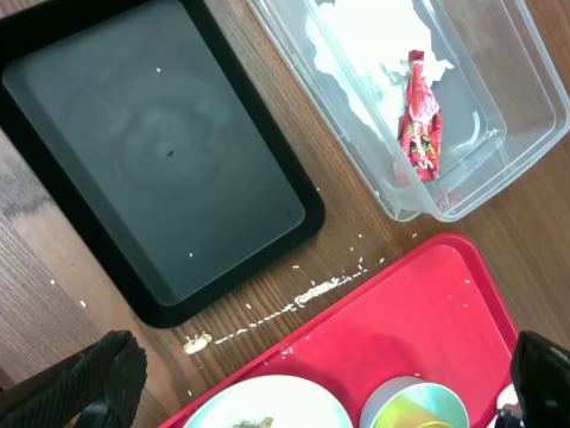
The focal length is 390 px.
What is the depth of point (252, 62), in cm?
37.9
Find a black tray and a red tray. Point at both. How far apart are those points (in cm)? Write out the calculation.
Black tray: at (150, 142), depth ≈ 35.3 cm
Red tray: at (420, 325), depth ≈ 43.6 cm
Offset in the image plane ≈ 33.0 cm
Depth offset = 43.6 − 35.3 = 8.3 cm
Straight-line distance = √(offset in the image plane² + depth offset²) = √(33.0² + 8.3²) = 34.0 cm
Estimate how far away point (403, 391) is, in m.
0.38
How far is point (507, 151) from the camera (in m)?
0.41
